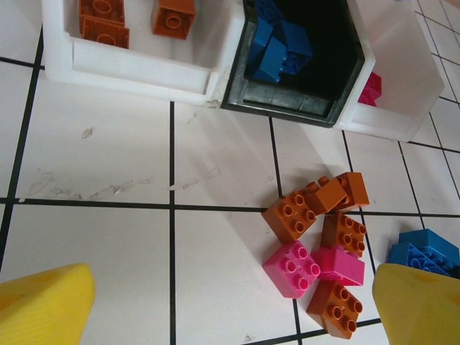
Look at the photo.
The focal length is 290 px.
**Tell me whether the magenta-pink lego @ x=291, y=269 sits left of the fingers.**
Nope.

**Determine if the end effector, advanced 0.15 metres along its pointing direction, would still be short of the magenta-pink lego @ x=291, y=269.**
Nope.

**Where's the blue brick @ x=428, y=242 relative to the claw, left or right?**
Right.

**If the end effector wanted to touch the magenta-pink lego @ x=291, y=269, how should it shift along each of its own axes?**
0.045 metres right, 0.086 metres down, 0.091 metres forward.

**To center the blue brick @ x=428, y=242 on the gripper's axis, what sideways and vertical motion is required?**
0.195 metres right, 0.112 metres down.

